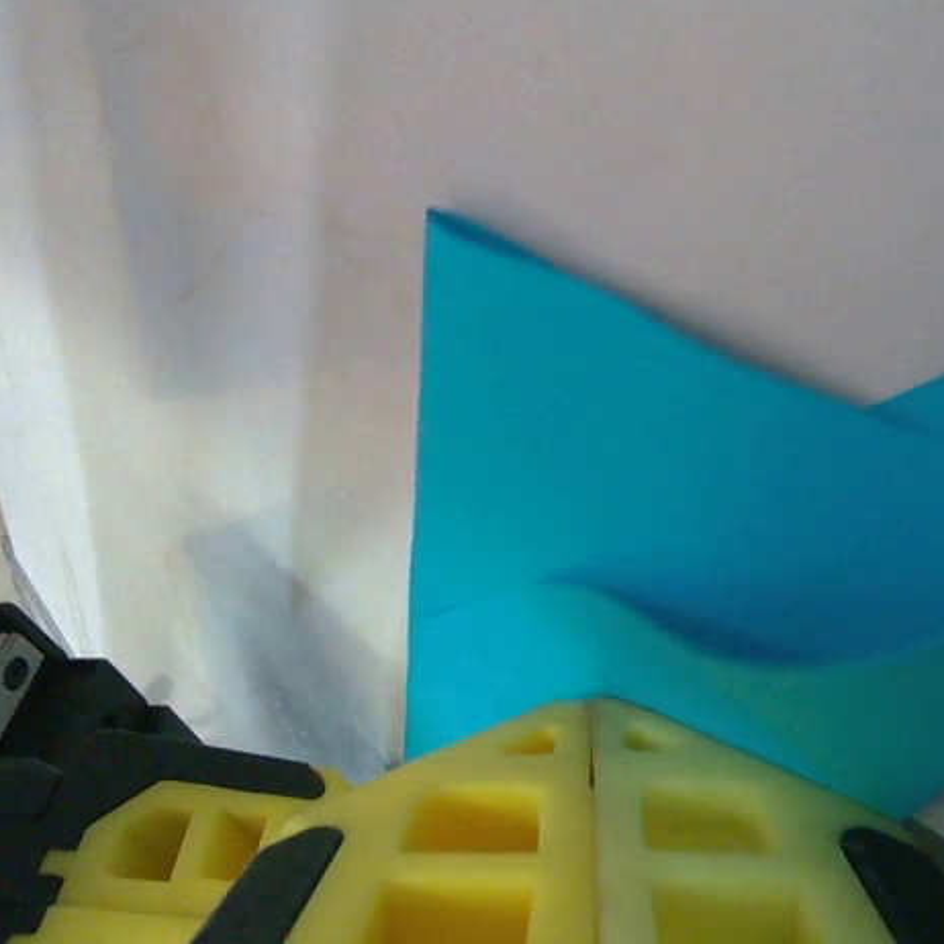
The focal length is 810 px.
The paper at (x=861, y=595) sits 65 millimetres from the camera.
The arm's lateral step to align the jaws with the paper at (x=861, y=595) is 21 millimetres right.
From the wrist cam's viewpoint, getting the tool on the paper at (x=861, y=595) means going up.
